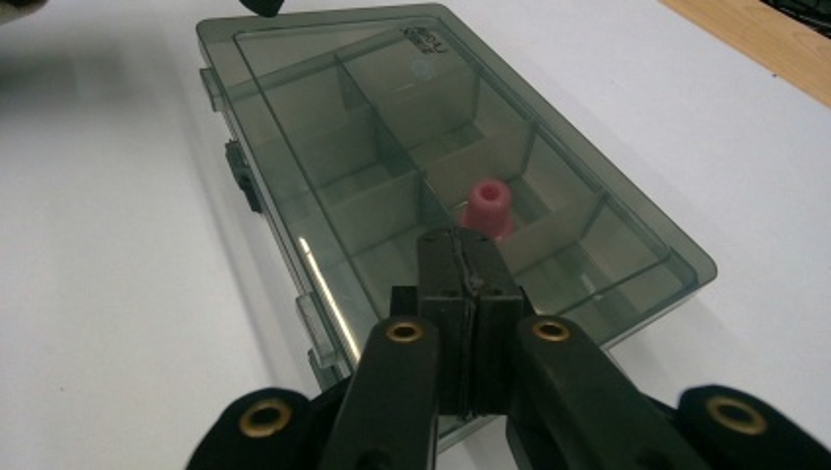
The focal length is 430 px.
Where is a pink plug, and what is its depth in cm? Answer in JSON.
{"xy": [487, 216], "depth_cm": 17.7}
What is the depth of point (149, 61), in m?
0.299
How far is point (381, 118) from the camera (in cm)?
21.0
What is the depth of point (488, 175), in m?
0.210
